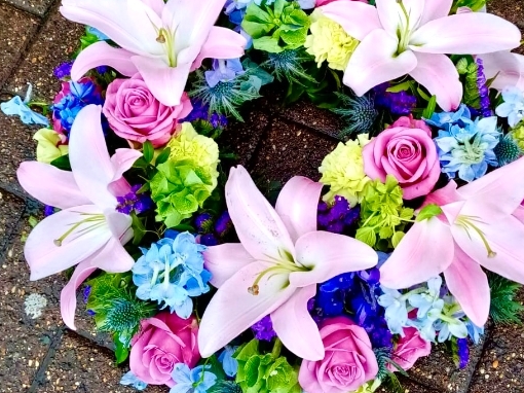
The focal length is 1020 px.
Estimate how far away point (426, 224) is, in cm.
73.6
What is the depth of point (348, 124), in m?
0.852
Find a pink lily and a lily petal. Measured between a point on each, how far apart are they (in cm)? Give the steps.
Pink lily: at (80, 210), depth ~ 77.0 cm
Lily petal: at (465, 35), depth ~ 77.5 cm
Offset across the image ~ 32.1 cm
Depth offset = 77.5 - 77.0 = 0.5 cm
Distance = sqrt(offset across the image**2 + depth offset**2) = sqrt(32.1**2 + 0.5**2) = 32.1 cm
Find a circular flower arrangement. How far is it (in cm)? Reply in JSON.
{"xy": [310, 241], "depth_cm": 74.0}
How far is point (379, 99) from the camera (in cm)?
82.0
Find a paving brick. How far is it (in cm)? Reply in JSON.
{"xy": [43, 66], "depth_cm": 98.8}
